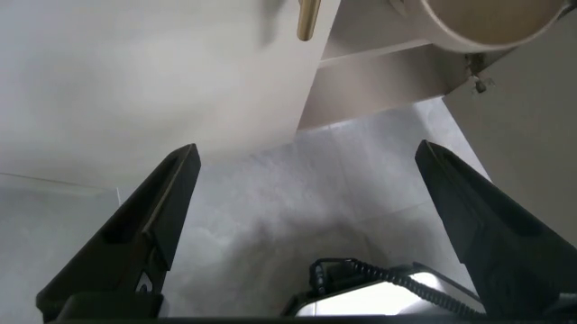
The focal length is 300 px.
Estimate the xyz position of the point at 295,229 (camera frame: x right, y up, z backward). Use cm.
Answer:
(1.8, -16.4, -75.7)

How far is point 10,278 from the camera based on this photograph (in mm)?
410

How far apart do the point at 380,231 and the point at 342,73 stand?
1.379 ft

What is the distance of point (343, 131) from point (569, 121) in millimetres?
454

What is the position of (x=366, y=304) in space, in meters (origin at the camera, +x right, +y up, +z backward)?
(0.130, -0.233, -0.485)

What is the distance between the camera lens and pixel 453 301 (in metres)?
0.485

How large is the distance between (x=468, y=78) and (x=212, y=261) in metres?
0.734

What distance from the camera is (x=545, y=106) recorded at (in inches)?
19.92

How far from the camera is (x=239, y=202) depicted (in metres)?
0.751

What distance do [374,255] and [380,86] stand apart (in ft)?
1.406

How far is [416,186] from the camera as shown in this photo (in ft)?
2.620

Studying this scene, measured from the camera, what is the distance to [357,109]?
715 mm

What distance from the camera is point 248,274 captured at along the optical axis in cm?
73.0

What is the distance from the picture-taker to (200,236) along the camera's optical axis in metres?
0.728

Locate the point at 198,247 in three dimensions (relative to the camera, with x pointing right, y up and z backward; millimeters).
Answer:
(-223, -203, -725)

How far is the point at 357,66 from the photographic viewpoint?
2.339 feet

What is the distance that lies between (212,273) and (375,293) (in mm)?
413

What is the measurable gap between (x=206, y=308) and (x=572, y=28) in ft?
2.901
